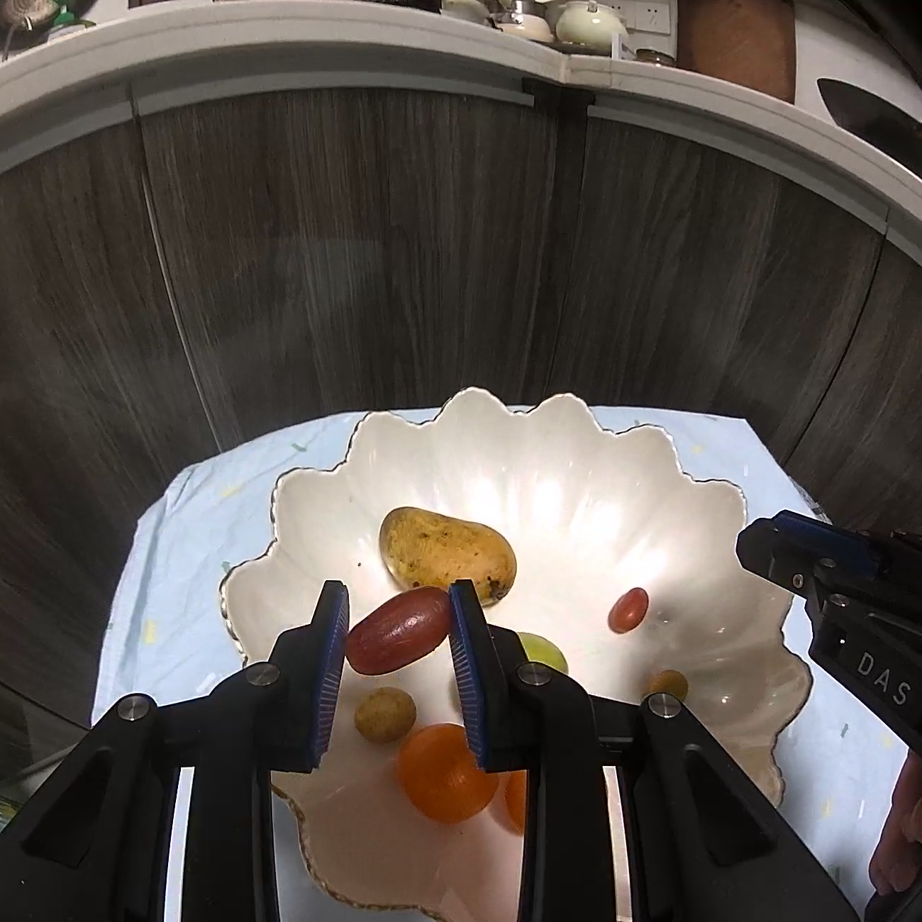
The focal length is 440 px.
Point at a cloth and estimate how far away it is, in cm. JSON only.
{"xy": [167, 567], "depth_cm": 24.4}
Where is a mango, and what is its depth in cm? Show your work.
Position in the image: (444, 550)
Endpoints: (378, 542), (516, 570)
Size in the image = √((516 - 378)² + (570 - 542)²) = 141 px
Real size ≈ 7.2 cm
Distance from the camera = focal length · real size / size in the image = 440 · 7.2 / 141 = 22.5 cm
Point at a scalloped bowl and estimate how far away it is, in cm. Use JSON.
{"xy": [715, 496], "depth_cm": 20.9}
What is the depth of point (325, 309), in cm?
35.7
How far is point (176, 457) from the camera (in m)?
0.345
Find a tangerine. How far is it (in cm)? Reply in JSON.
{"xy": [444, 773], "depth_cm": 13.5}
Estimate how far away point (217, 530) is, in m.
0.266
